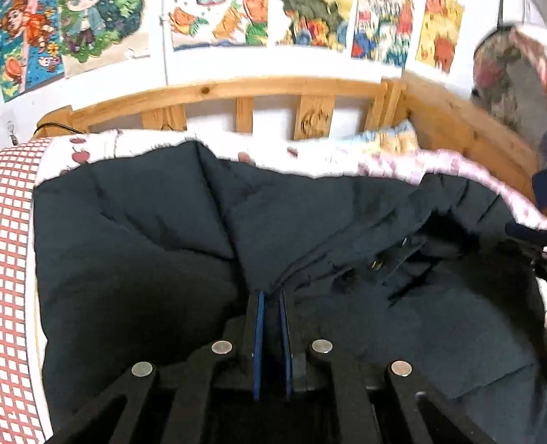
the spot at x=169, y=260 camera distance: 15 cm
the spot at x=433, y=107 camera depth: 63 cm
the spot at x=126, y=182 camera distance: 15 cm
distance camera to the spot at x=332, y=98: 71 cm
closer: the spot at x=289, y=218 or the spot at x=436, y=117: the spot at x=289, y=218
